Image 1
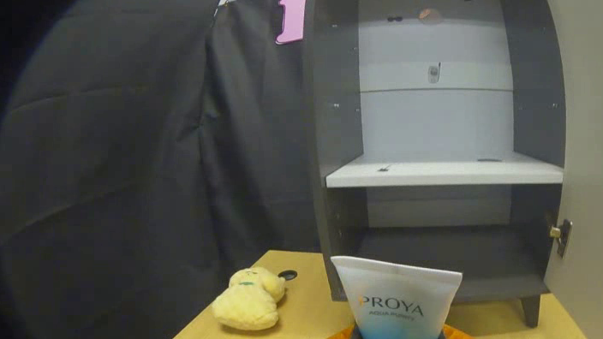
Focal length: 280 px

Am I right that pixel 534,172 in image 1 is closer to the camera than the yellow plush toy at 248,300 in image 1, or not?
yes
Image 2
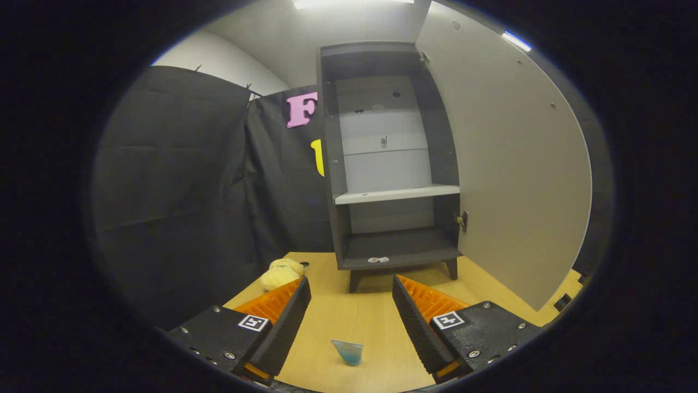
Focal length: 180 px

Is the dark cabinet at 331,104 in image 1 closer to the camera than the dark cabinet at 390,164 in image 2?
yes
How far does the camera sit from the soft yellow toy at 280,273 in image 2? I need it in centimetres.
18.7 cm
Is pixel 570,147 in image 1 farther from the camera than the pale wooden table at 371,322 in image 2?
no
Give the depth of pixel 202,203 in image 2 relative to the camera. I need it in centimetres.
28.7 cm
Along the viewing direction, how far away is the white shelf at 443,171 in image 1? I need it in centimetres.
14.1 cm
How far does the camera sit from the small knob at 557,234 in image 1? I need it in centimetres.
9.7 cm
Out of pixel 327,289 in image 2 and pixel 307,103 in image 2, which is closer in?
pixel 327,289 in image 2
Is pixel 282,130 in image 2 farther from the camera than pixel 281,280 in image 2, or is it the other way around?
pixel 282,130 in image 2
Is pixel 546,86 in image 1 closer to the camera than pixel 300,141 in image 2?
yes
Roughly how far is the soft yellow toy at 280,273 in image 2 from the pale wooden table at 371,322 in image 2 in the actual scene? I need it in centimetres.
12.3 cm
